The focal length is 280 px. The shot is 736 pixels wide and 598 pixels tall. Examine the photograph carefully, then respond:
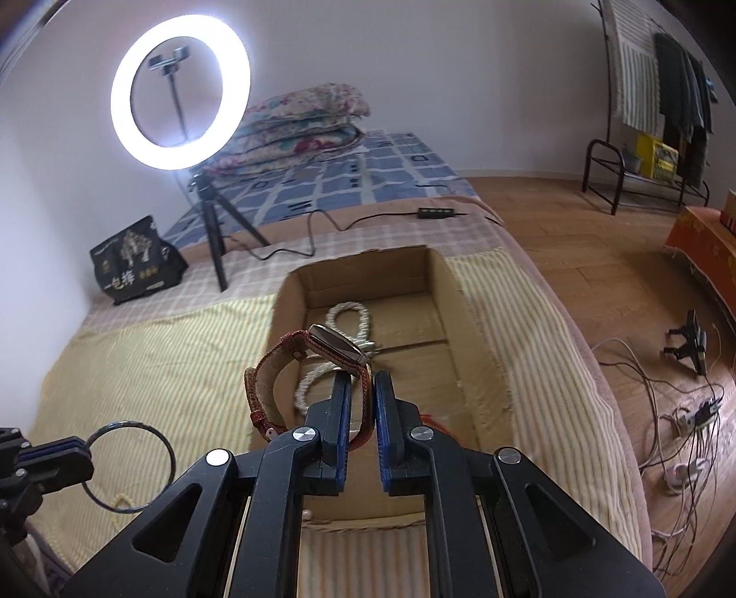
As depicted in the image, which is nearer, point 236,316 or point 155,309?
point 236,316

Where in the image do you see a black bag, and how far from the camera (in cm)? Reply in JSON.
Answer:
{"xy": [136, 259], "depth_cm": 43.8}

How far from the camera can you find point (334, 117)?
0.904 metres

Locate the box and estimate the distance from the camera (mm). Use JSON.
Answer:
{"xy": [474, 349], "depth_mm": 218}

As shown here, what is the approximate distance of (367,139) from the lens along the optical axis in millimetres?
1268

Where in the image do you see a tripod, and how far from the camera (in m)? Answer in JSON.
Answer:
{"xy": [209, 210], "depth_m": 0.401}

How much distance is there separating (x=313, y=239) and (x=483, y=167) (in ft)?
4.799

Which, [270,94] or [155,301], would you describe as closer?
[155,301]

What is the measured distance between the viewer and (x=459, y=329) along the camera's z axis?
246mm

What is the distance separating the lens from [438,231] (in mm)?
447

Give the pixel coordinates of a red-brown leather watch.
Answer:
(303, 363)

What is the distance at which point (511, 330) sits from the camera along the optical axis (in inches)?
10.75

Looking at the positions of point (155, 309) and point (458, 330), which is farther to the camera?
point (155, 309)

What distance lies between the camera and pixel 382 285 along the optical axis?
32.9 centimetres

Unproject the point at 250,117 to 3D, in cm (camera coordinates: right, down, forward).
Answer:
(-43.7, -74.0, 86.6)

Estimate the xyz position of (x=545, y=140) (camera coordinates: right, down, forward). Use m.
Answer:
(1.149, -1.037, 1.271)

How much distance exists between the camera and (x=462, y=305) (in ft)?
0.783

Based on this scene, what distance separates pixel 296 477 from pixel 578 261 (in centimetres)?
113.8

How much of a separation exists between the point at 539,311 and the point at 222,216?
81.8 centimetres

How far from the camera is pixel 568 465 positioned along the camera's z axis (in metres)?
0.161

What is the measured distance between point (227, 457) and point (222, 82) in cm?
41.4
